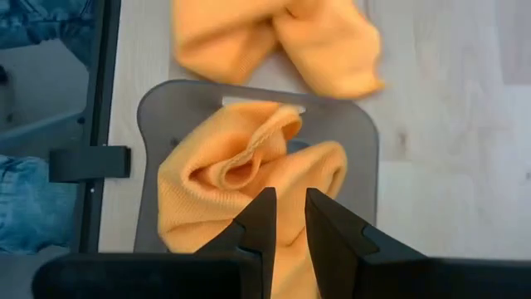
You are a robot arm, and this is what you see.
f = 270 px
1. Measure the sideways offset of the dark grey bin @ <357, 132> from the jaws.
right: 0.073 meters
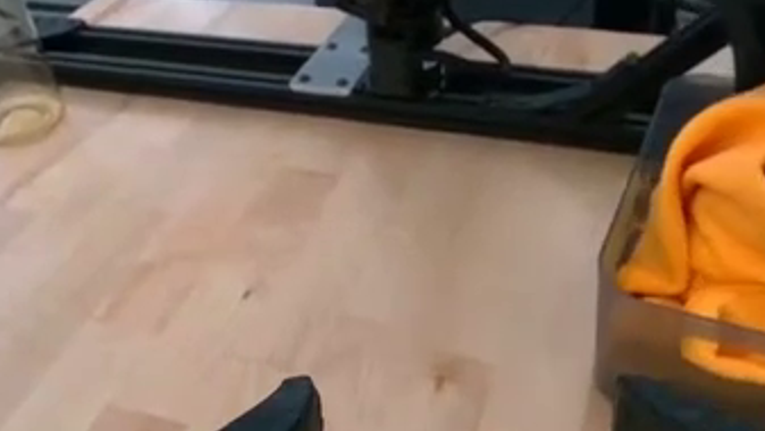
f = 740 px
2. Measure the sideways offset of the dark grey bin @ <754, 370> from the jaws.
right: 0.133 meters
